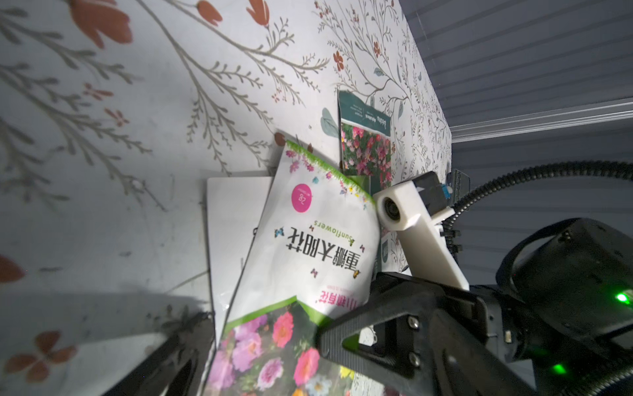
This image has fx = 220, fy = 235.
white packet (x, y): (232, 223)
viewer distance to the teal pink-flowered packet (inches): 8.6
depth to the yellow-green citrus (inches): Not in frame.
